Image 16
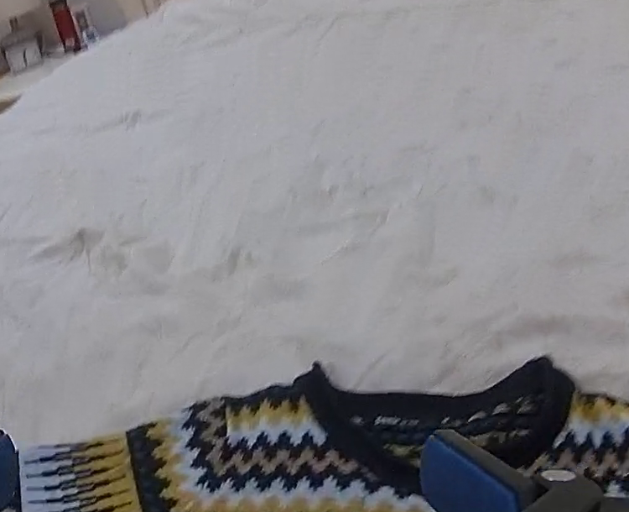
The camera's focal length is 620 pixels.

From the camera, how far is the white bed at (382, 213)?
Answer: 592 mm.
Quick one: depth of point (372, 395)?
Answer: 416 mm.
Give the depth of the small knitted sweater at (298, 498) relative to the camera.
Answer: 355 mm.
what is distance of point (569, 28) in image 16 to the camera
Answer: 940 mm.
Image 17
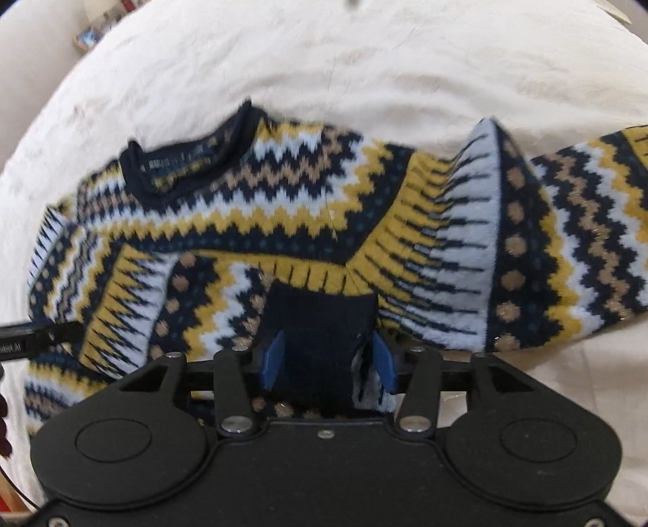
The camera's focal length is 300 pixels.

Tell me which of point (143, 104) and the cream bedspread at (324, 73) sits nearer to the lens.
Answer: The cream bedspread at (324, 73).
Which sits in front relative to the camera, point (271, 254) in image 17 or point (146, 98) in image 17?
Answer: Point (271, 254) in image 17.
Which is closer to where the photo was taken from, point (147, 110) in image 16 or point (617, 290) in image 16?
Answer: Point (617, 290) in image 16.
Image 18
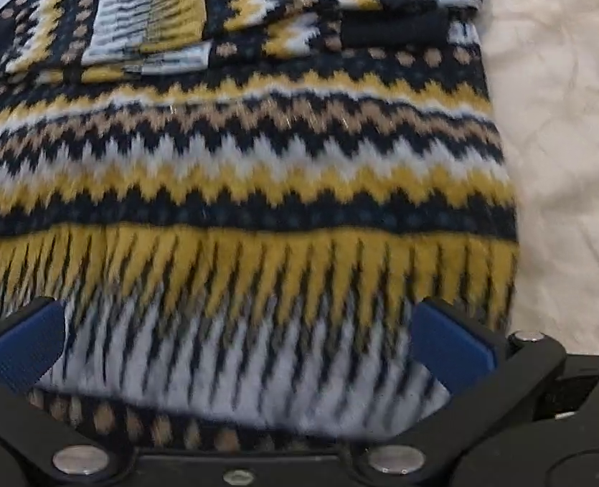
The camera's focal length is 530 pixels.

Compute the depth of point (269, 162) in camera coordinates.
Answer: 252 mm.
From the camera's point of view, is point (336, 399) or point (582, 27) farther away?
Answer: Point (582, 27).
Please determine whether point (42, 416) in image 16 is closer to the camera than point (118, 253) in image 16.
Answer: Yes.
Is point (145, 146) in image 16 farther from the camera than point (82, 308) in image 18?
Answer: Yes.
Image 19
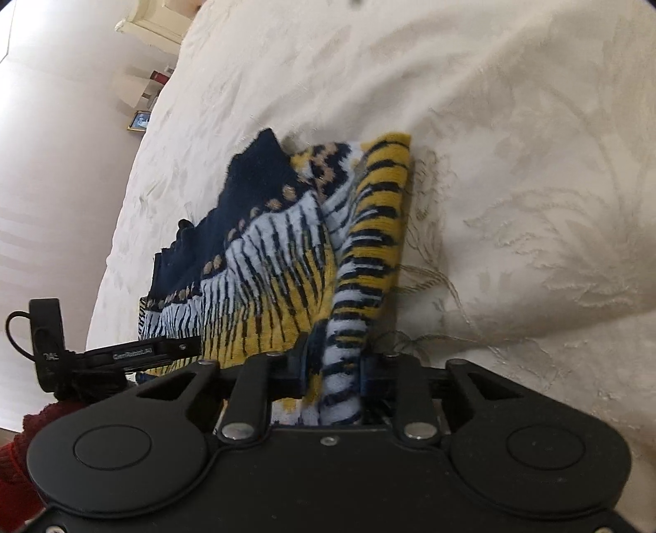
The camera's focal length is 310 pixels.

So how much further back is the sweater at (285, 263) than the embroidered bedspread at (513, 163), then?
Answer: 84 mm.
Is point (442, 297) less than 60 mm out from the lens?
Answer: No.
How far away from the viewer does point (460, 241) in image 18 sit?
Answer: 222 mm.
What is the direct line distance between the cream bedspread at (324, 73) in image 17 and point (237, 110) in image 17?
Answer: 86 mm.
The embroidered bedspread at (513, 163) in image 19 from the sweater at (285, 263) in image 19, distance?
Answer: 142 mm.
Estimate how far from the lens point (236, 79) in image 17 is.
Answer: 261 mm.
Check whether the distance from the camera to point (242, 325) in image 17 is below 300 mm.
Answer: Yes.
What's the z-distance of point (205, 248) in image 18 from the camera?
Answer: 241 mm.
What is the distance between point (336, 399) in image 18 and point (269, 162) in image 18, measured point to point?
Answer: 115 mm.
